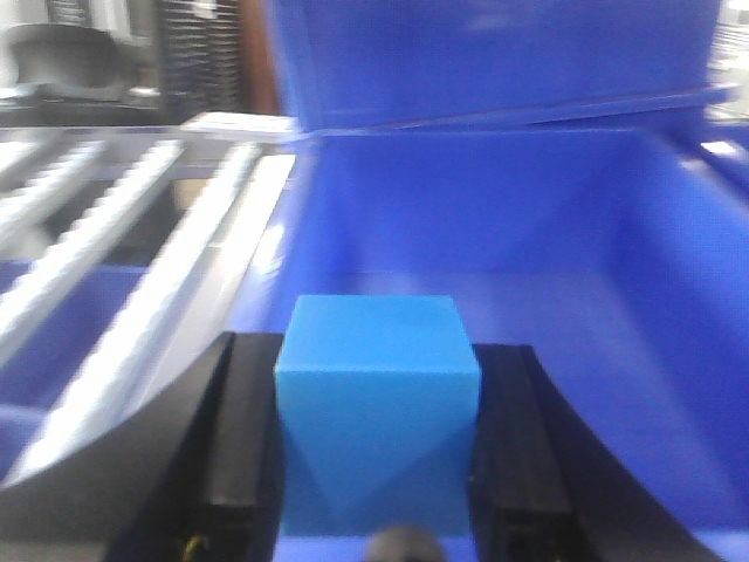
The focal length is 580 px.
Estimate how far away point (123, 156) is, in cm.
114.3
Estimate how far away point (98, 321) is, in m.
1.042
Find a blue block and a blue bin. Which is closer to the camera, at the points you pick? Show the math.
Blue block: pixel (378, 374), depth ≈ 9.7 cm
Blue bin: pixel (586, 246), depth ≈ 62.9 cm
Depths: 9.7 < 62.9
Closer: blue block
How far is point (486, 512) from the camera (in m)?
0.087
